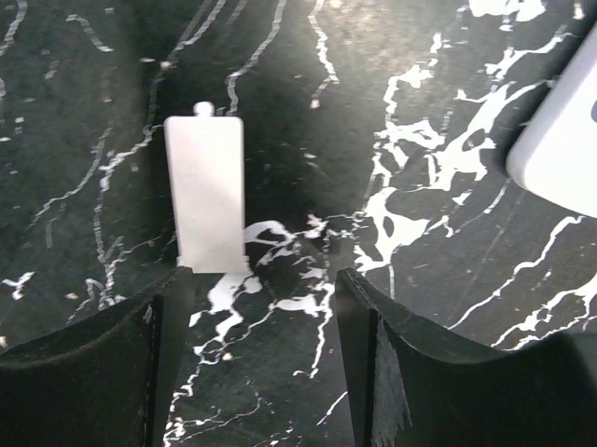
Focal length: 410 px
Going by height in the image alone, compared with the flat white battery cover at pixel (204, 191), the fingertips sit lower.
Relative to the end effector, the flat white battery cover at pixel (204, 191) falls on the left.
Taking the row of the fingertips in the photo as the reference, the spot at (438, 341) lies below it.
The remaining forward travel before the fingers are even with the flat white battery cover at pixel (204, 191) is 1.9 centimeters.
